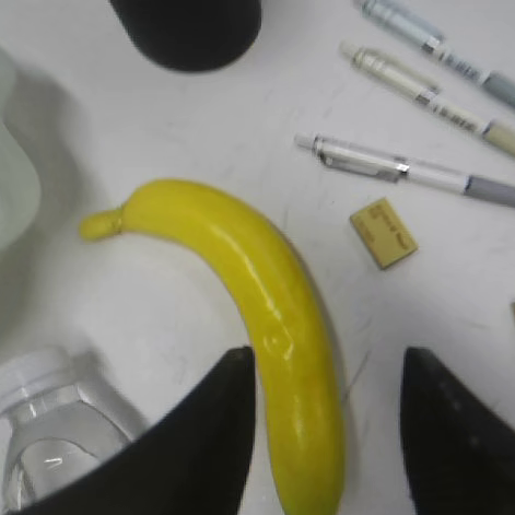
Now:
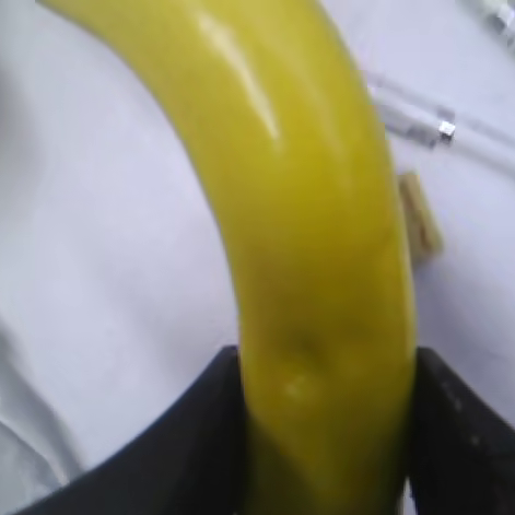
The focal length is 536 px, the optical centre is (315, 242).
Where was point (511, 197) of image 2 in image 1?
[460, 209]
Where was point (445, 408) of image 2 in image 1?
on the gripper
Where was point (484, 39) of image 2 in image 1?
[418, 109]
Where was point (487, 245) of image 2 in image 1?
[451, 245]
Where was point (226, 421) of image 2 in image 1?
on the gripper
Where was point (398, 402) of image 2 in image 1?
moved
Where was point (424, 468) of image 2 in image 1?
on the gripper
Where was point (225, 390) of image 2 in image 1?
on the gripper
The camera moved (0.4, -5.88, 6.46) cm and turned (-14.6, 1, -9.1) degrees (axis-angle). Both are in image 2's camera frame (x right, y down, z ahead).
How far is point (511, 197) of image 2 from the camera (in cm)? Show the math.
Same point in image 1: (460, 209)
Lens distortion: small
Without the rotation = (460, 209) rotated by (14.6, -1, 9.1) degrees = (471, 92)
Shift in y = 92 − 197 = -105 px
Pixels from centre = 92 − 242 = -150 px
Depth = (focal length × move down − pixels from centre × move ahead) / shift = (536 × (-5.88) − (-150) × 6.46) / (-105) = (-3151.68 − (-969)) / (-105) = -2182.68 / (-105) = 20.8 cm
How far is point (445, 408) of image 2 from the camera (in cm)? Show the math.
Same point in image 1: it moves with the camera, so can't triangulate
Depth by eye ≈ 9.0 cm
